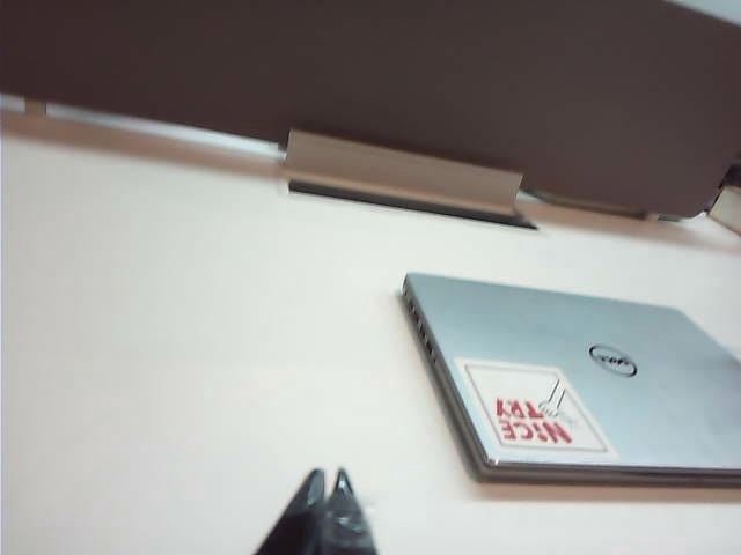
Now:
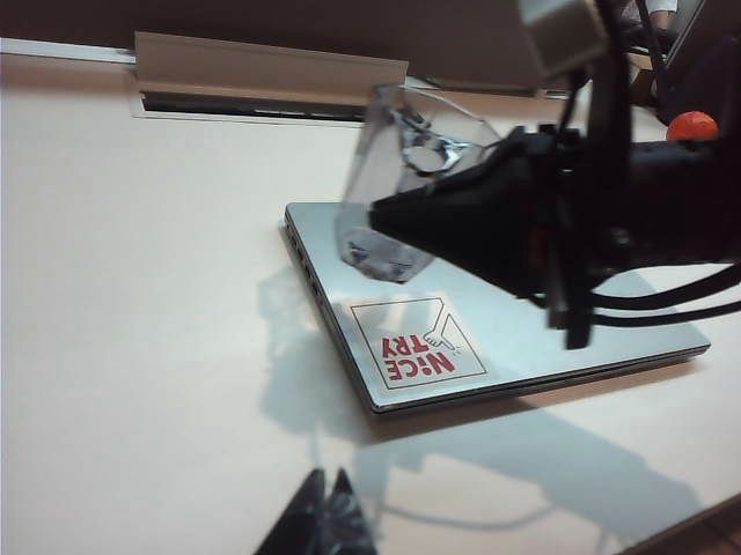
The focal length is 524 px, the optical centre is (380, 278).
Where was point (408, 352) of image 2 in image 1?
[522, 416]
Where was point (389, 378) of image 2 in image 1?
[503, 437]
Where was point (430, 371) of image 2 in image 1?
[546, 438]
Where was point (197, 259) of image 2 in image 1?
[323, 309]
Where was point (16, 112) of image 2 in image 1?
[189, 181]
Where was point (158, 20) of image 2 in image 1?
[311, 123]
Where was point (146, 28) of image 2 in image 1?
[301, 128]
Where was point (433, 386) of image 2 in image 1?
[550, 453]
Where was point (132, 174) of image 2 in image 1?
[275, 236]
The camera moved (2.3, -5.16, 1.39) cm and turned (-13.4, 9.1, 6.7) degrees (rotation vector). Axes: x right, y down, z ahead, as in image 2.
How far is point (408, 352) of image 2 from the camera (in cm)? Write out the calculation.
Match in image 1: (522, 416)
Lens distortion: small
With the camera's turn undone = (522, 416) rotated by (13.4, -9.1, -6.7) degrees = (440, 277)
Shift in y = 277 − 352 = -75 px
Pixels from centre = 277 − 278 = -1 px
Depth = (focal length × move down − pixels from centre × move ahead) / shift = (524 × (-5.16) − (-1) × 1.39) / (-75) = (-2703.84 − (-1.39)) / (-75) = -2702.45 / (-75) = 36.0 cm
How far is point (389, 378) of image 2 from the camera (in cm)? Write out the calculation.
Match in image 1: (503, 437)
Lens distortion: small
With the camera's turn undone = (503, 437) rotated by (13.4, -9.1, -6.7) degrees = (424, 298)
Shift in y = 298 − 378 = -80 px
Pixels from centre = 298 − 278 = 20 px
Depth = (focal length × move down − pixels from centre × move ahead) / shift = (524 × (-5.16) − 20 × 1.39) / (-80) = (-2703.84 − 27.8) / (-80) = -2731.64 / (-80) = 34.1 cm
